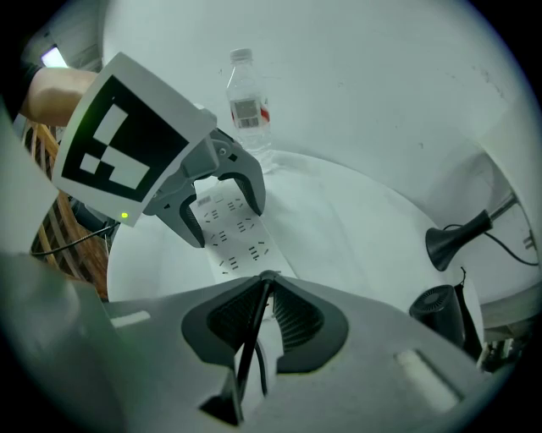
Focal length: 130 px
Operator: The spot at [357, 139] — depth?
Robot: 212mm
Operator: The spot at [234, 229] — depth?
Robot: 177mm
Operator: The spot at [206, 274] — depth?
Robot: 170mm
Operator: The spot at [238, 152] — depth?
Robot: 114mm
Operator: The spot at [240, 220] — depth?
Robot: 184mm
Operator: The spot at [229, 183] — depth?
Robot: 227mm
